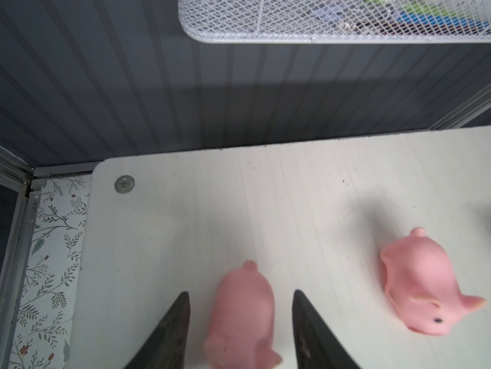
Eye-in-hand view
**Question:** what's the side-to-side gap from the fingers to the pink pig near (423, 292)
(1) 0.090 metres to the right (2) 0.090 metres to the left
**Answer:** (1) 0.090 metres to the right

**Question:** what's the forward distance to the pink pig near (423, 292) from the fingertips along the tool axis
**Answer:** 0.005 metres.

